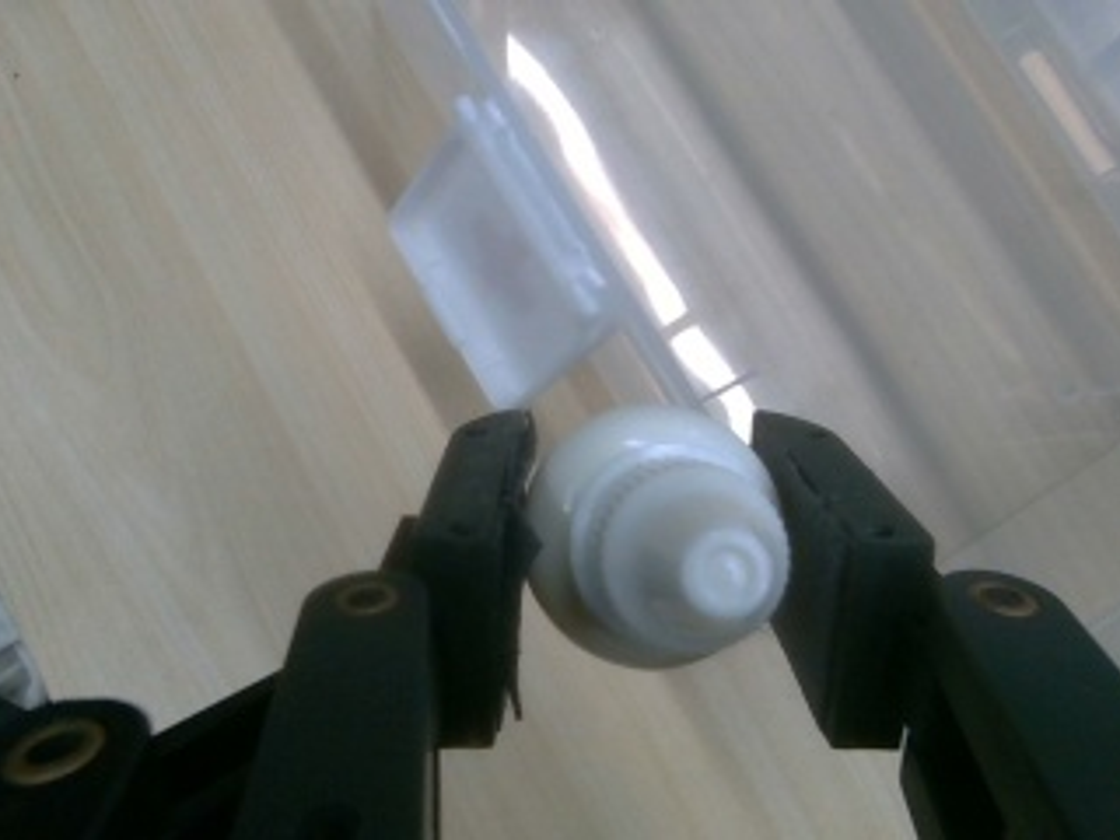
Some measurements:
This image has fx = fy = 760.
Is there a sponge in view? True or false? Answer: False
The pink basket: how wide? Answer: I can't spot any pink basket.
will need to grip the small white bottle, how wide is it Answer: 2.7 centimetres
